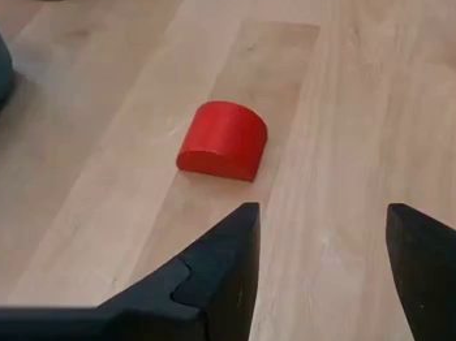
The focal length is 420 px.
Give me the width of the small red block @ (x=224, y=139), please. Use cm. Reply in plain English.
That'd be about 3.6 cm.
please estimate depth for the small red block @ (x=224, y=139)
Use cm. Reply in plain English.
19.1 cm, roughly.
